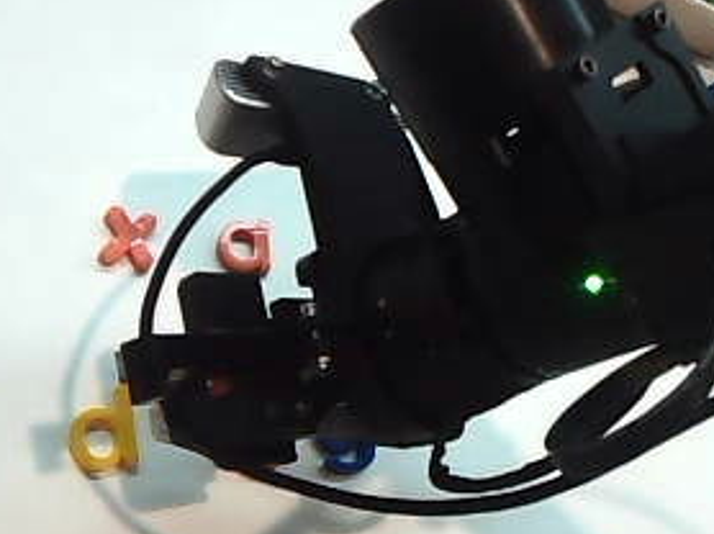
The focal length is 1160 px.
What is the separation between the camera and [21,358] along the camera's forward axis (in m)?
0.46

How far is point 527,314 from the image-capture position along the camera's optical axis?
30.2cm

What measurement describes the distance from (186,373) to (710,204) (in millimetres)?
159

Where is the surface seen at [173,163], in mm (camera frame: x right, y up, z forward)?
(-75, 43, 514)

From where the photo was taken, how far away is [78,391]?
46.4 centimetres

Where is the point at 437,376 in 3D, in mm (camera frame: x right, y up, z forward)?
(23, -32, 337)

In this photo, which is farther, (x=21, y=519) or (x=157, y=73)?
(x=157, y=73)

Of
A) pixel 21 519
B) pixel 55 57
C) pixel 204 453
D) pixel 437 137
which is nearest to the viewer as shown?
pixel 437 137

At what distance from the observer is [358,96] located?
391mm

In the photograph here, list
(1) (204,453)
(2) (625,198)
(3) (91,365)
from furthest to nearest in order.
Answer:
(3) (91,365), (1) (204,453), (2) (625,198)

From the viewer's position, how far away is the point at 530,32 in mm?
274

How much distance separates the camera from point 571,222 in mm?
282

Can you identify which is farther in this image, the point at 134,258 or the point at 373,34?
the point at 134,258

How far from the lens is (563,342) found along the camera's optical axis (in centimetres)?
30.1

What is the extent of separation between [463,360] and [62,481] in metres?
0.19

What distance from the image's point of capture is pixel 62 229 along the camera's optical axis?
0.49 meters

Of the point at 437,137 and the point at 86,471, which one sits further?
the point at 86,471

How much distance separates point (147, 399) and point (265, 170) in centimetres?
20.7

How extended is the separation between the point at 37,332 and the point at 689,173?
0.958 ft

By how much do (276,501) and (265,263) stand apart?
3.99 inches

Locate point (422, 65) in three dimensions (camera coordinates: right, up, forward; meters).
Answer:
(0.016, 0.049, 0.287)

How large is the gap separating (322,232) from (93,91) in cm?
19.1

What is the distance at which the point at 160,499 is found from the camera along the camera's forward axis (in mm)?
457
